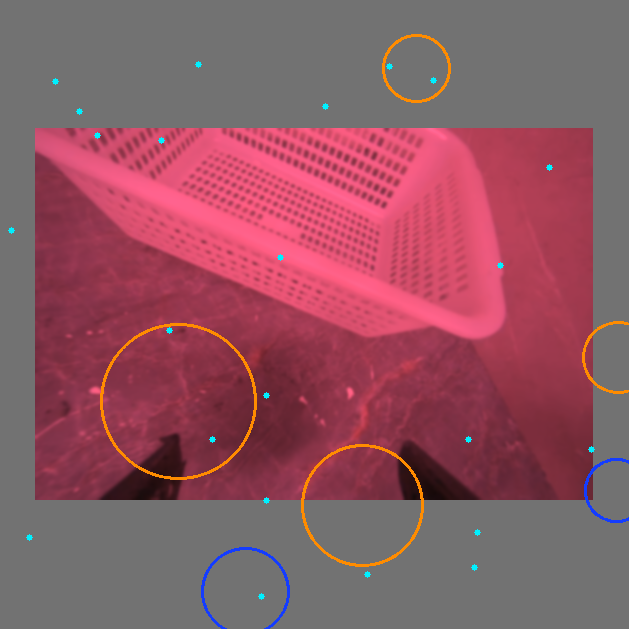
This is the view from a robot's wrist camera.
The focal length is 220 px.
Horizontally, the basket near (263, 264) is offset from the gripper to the left.
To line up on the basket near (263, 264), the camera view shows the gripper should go up.
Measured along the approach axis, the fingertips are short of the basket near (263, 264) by 96 millimeters.
